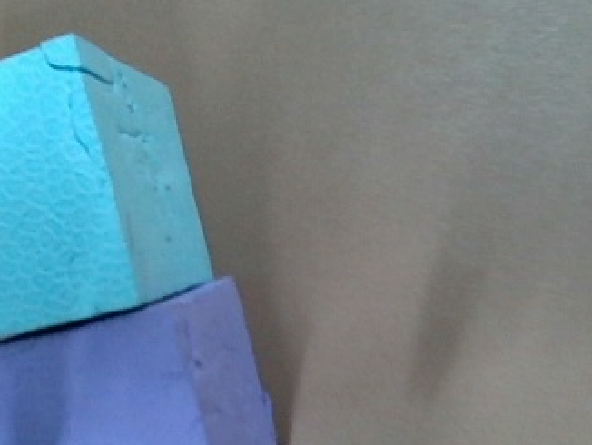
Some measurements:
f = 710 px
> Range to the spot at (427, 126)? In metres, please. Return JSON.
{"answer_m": 0.200}
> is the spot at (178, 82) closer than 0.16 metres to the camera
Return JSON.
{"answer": false}
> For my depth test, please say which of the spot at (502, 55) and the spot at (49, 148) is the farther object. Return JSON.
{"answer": "spot at (502, 55)"}
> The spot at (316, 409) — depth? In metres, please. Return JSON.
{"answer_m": 0.206}
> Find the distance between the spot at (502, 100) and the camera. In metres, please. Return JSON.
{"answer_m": 0.197}
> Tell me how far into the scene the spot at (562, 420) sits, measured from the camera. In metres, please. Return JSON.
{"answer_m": 0.196}
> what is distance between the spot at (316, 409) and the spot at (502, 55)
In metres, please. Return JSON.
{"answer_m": 0.110}
